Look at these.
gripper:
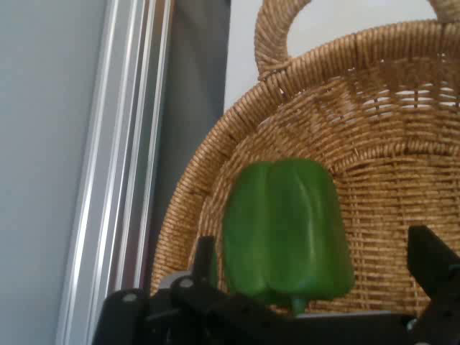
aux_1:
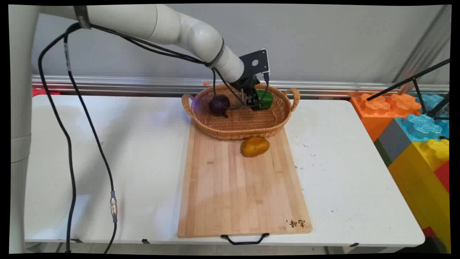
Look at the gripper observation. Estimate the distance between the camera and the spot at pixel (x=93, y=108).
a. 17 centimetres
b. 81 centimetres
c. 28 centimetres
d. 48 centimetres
d.

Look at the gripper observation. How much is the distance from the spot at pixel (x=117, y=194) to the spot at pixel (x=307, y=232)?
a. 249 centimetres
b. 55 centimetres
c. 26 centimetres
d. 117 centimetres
c.

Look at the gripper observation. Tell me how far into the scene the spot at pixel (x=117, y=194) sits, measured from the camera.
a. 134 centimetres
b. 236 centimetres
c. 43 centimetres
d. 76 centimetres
c.

